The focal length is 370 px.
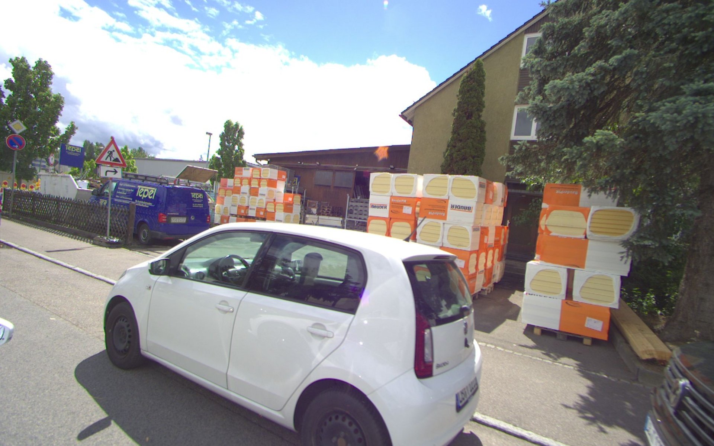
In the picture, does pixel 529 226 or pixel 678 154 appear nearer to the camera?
pixel 678 154

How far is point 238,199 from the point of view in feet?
63.6

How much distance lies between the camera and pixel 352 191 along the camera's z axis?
23.3 meters

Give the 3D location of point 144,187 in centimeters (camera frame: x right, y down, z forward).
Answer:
(-689, -141, 1180)

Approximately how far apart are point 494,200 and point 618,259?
10.3 ft

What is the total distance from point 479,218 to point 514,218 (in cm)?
463

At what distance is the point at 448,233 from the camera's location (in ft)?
25.2

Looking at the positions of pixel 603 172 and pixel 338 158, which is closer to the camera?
pixel 603 172

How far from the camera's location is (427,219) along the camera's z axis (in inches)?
312

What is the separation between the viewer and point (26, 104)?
78.6 ft

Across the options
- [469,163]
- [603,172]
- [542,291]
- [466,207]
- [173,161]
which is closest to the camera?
[542,291]

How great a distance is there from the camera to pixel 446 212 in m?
7.66

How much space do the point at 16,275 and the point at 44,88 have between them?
26378 millimetres

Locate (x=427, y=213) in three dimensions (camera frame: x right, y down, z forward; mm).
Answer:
(1481, -395, 7887)

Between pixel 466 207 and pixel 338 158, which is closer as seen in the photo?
pixel 466 207

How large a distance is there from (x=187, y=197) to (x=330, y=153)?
1341 cm

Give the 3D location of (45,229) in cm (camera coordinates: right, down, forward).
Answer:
(-1076, -10, 1263)

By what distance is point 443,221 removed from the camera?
771 centimetres

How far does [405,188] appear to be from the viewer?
26.7 ft

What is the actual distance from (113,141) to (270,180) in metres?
8.43

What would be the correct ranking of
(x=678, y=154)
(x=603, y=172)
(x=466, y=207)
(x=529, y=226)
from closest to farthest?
(x=678, y=154)
(x=466, y=207)
(x=603, y=172)
(x=529, y=226)

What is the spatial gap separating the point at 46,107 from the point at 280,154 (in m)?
15.2

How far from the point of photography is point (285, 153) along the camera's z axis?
85.3 feet
